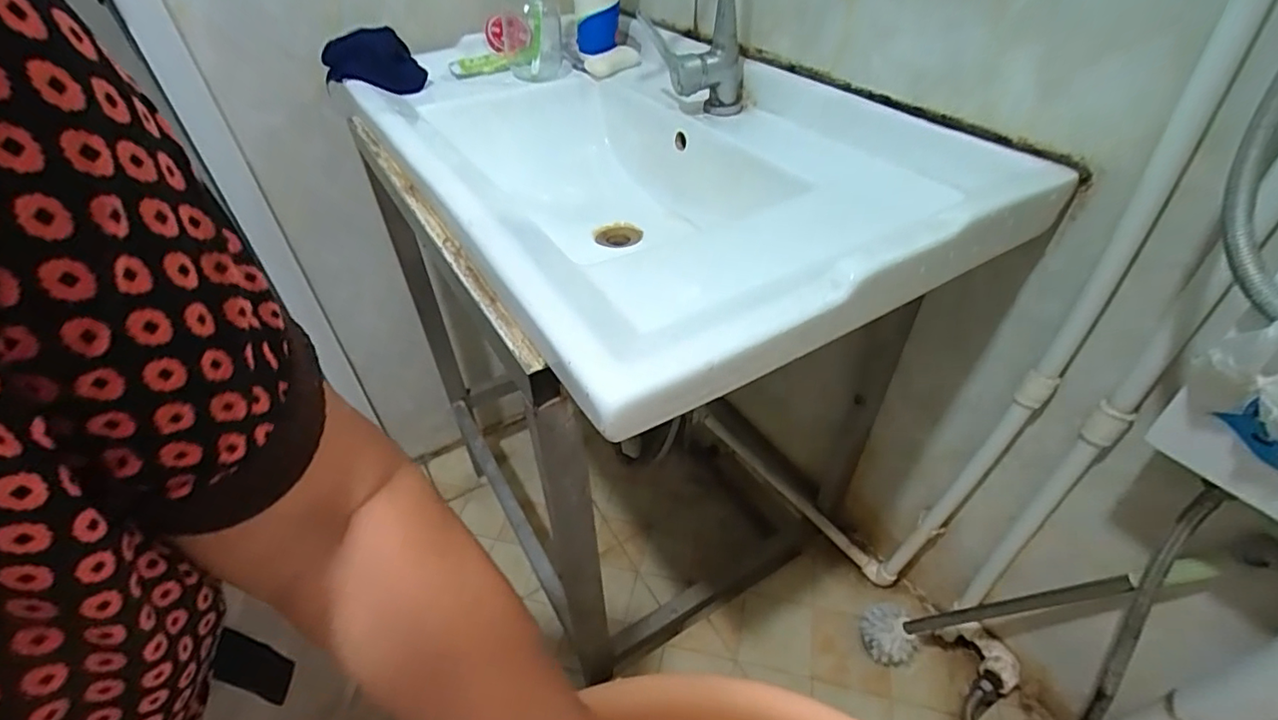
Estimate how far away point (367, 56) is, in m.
0.70
